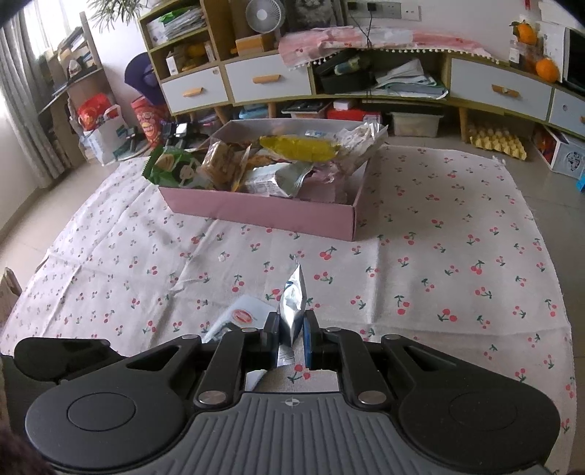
Input: distance from camera to pixel [151, 146], in centimeters?
Output: 139.2
Input: Could you estimate how far pixel [321, 356] is from the camera, in centimeters?
Output: 8.5
Input: Estimate the camera's range to pixel [176, 374]. In centimeters, please.
Output: 6.5
